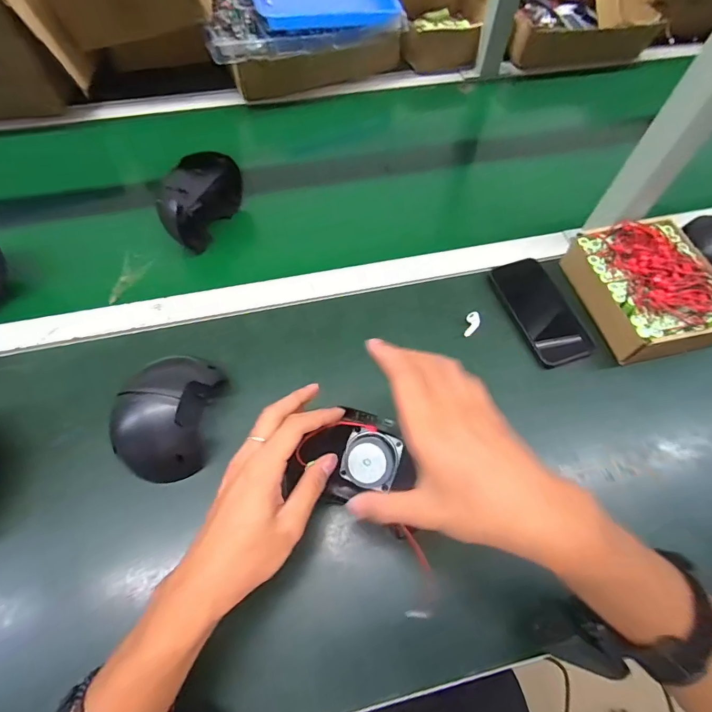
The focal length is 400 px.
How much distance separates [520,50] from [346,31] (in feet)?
1.122

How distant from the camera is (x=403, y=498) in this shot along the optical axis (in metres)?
0.282

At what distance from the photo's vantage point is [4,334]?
487 millimetres

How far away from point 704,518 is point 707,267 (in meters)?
0.285

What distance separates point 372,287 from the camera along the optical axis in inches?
20.55

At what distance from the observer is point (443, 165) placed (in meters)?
0.921

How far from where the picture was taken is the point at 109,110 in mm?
704

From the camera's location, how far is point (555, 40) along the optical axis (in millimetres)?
727

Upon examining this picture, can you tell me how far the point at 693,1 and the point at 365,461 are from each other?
3.848ft

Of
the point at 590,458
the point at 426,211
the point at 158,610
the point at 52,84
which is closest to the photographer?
the point at 158,610

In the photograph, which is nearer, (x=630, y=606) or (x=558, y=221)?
(x=630, y=606)

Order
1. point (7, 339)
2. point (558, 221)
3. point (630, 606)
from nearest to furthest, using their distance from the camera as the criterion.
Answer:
1. point (630, 606)
2. point (7, 339)
3. point (558, 221)

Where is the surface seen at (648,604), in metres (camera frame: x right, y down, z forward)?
(0.173, 0.145, 0.241)

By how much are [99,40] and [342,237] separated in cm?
60.5

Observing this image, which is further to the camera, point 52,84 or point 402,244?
point 402,244

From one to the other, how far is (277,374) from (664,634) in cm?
40.2

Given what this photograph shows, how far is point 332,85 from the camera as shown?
785 millimetres

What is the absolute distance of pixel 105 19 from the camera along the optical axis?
628 mm

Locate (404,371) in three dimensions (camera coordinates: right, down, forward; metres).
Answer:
(0.036, 0.010, 0.292)

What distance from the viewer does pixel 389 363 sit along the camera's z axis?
295mm

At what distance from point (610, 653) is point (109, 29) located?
39.40 inches

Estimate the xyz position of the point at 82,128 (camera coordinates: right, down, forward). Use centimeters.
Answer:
(-54.1, -45.3, 78.0)

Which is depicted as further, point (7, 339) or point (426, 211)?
point (426, 211)
